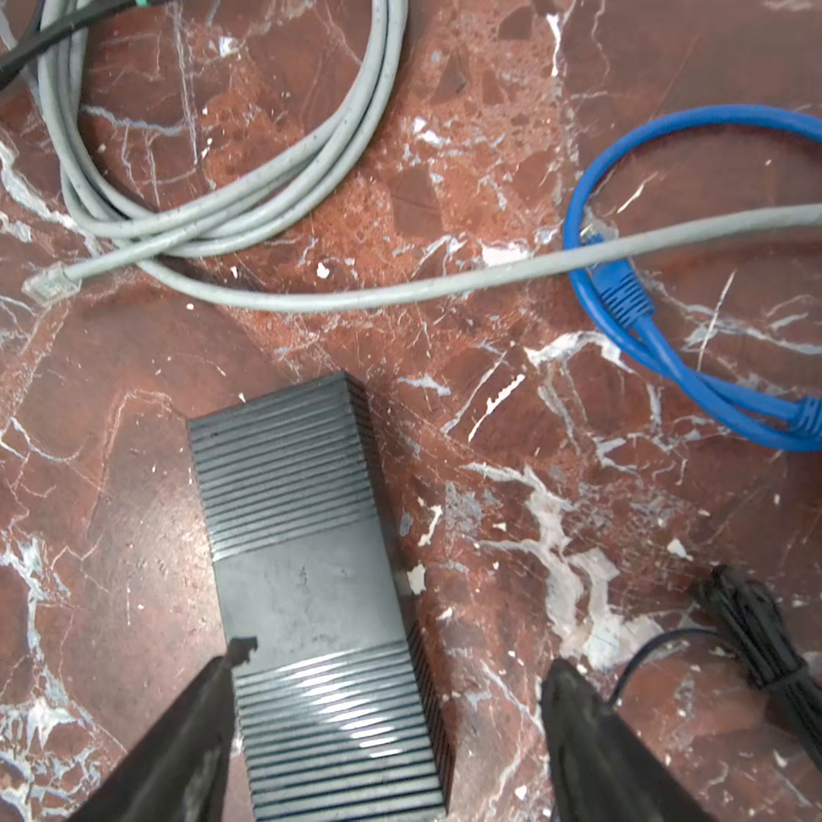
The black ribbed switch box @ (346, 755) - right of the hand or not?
no

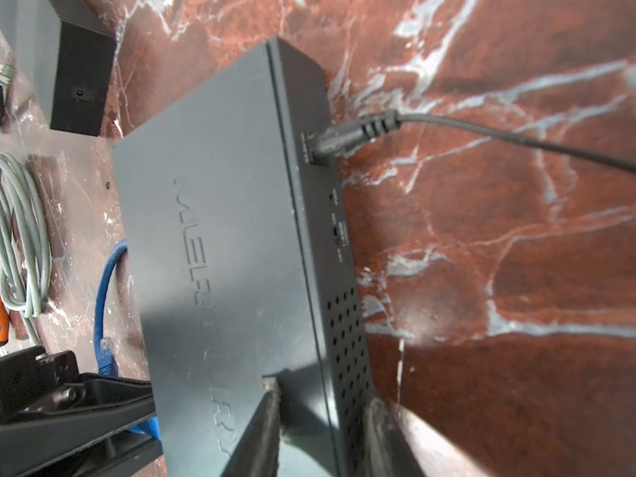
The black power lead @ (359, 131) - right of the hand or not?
yes

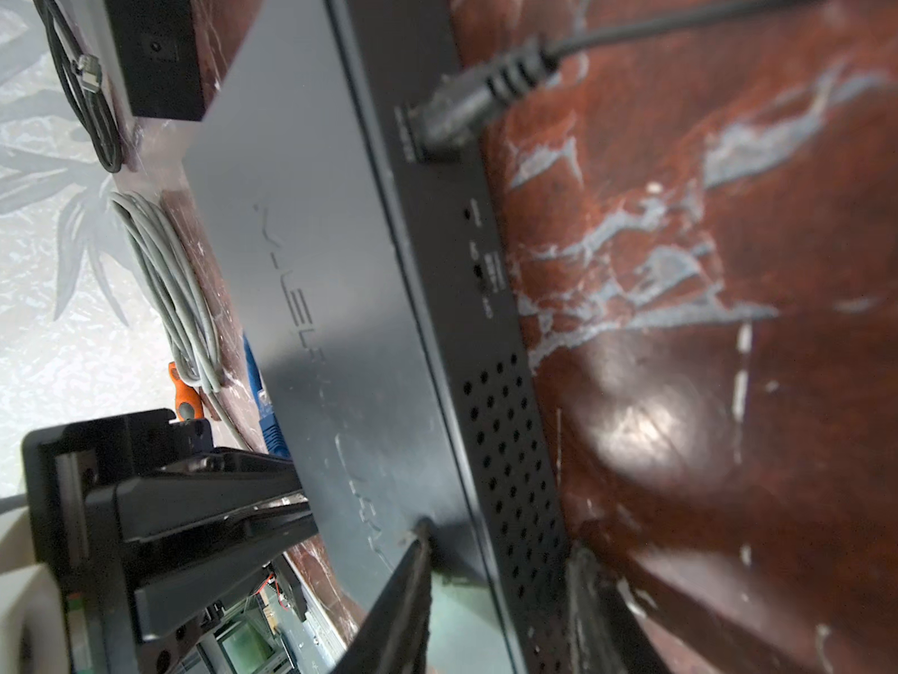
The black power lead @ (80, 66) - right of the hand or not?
no

